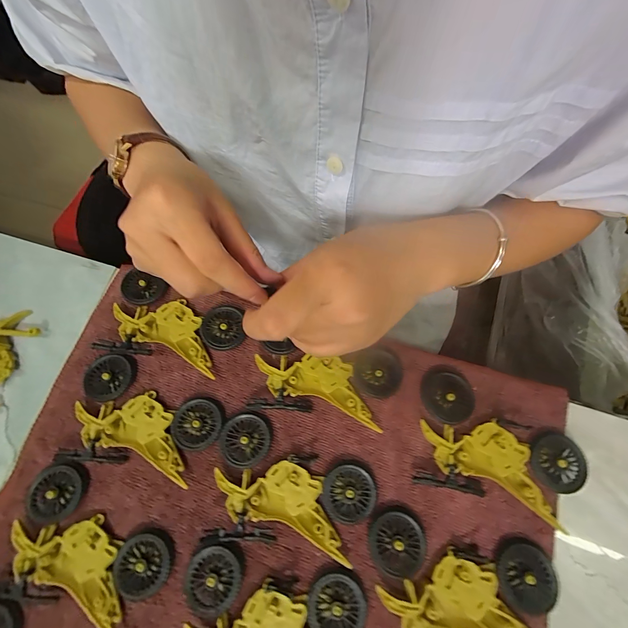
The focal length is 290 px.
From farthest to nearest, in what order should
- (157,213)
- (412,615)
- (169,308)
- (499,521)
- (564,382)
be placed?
1. (564,382)
2. (169,308)
3. (499,521)
4. (412,615)
5. (157,213)

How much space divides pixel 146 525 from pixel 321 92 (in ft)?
1.008

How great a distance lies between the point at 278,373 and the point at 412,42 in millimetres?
209

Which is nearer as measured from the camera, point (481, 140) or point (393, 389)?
point (481, 140)

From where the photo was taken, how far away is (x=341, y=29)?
0.138 m

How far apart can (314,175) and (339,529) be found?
24.7 cm

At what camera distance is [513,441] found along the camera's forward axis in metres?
0.209

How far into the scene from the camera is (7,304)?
26.9cm

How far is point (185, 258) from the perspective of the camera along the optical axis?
0.158 m

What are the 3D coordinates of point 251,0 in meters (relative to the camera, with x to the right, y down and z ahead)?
(-0.030, -0.150, 0.140)

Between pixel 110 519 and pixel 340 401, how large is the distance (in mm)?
188

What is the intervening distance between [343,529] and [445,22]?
29.0 centimetres

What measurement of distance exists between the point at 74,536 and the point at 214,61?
31.9cm

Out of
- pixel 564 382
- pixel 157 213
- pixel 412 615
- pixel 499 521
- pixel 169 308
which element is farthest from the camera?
pixel 564 382

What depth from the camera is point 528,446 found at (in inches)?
8.19

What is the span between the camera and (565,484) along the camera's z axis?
20.1 cm

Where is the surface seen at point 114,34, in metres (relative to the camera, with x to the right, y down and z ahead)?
(-0.117, -0.163, 0.170)

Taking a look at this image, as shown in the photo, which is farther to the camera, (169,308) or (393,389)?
(169,308)

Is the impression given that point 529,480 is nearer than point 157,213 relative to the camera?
No

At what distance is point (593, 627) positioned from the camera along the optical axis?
188 mm

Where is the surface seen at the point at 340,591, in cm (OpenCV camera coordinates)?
(1.8, 18.1, 19.0)

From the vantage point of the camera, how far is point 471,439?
20.9 cm

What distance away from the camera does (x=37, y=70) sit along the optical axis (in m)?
1.353
